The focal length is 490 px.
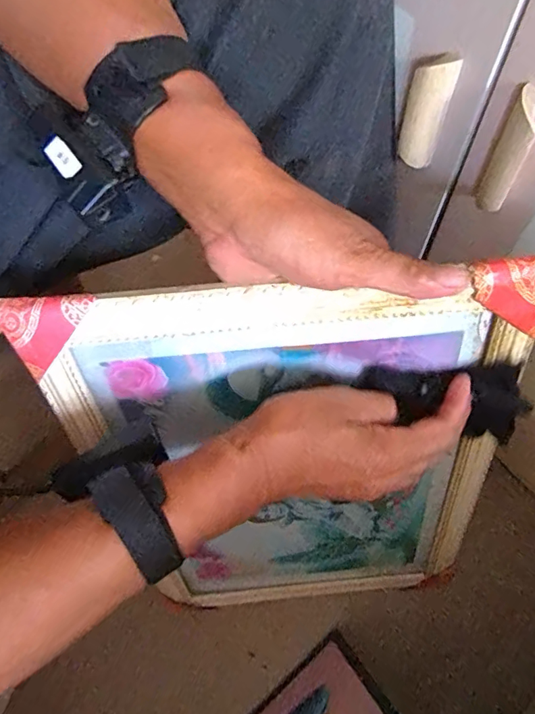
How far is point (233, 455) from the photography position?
0.961ft

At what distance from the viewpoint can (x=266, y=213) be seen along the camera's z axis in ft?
0.84

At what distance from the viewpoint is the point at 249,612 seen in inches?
25.53

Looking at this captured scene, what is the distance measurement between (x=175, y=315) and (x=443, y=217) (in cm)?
24.9

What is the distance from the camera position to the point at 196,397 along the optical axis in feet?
1.23

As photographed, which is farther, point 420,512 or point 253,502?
point 420,512

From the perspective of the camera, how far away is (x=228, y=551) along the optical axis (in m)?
0.54

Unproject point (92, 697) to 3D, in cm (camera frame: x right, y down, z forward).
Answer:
(-19.4, 37.9, 55.2)

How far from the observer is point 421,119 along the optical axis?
0.37 m

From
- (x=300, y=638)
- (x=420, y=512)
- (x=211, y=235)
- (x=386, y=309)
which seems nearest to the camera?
(x=211, y=235)

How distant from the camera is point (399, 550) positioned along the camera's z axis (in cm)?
56.6

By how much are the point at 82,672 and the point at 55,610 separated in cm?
41.9

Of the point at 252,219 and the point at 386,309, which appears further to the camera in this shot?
the point at 386,309

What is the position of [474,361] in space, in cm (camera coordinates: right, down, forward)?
(15.4, 0.3, 35.3)

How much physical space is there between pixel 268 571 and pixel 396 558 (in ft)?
0.51

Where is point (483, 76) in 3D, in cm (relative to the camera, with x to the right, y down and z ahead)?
(14.8, -19.1, 32.4)

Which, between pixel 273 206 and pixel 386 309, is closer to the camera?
pixel 273 206

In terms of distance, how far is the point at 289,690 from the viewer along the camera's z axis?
0.57m

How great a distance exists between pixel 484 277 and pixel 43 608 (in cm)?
30.7

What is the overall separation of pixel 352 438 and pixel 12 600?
198 mm

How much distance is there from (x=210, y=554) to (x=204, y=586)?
73 mm

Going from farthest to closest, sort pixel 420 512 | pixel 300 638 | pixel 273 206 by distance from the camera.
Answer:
pixel 300 638, pixel 420 512, pixel 273 206

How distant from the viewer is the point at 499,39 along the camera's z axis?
30.0cm
